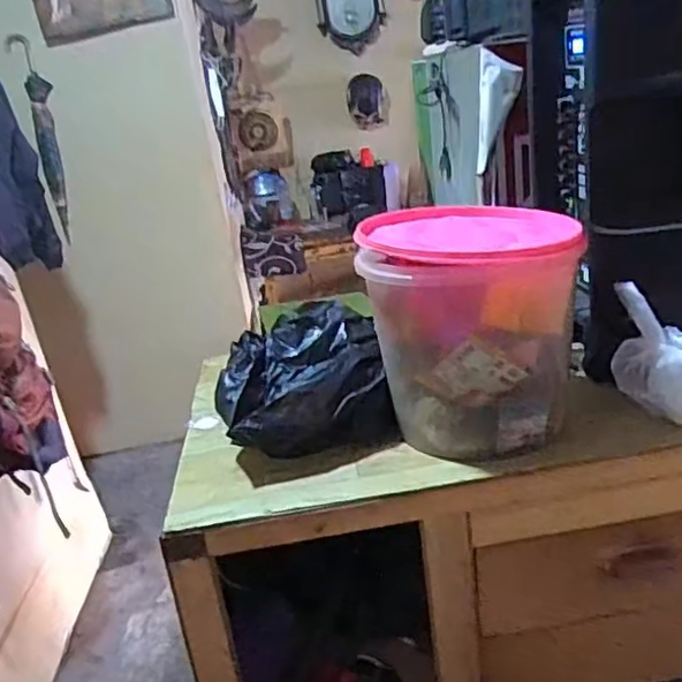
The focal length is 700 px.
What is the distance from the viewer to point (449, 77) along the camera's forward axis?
157.8 centimetres

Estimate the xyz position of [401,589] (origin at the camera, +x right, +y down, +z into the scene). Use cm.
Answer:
(8.5, 34.9, 98.1)

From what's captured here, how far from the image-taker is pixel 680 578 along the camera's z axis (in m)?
0.907

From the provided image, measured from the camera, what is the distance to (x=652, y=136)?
0.819 metres

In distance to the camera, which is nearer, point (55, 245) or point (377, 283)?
point (377, 283)

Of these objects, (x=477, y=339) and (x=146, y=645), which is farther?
(x=146, y=645)

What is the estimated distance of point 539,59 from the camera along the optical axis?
974 millimetres

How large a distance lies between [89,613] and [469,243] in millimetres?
2056

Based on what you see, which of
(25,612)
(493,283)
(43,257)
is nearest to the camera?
(493,283)

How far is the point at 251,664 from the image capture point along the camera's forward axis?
90.2cm

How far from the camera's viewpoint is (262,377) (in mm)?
867

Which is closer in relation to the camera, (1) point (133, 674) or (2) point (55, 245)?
(1) point (133, 674)

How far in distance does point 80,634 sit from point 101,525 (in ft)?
1.226

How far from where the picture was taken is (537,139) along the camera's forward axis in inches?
40.38

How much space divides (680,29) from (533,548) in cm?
60.3

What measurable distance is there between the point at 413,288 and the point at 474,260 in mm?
71

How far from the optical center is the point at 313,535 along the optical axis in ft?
2.524

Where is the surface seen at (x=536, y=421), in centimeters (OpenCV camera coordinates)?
(22.1, 9.0, 78.9)

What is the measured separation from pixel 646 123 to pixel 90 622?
2.225 m

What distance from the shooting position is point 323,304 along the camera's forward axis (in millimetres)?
972

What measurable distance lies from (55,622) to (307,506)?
1.638m

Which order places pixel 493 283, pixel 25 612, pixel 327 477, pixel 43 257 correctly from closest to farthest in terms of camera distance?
pixel 493 283 → pixel 327 477 → pixel 25 612 → pixel 43 257

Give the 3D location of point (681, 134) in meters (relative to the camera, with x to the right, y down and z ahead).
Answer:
(0.395, -0.240, 0.810)
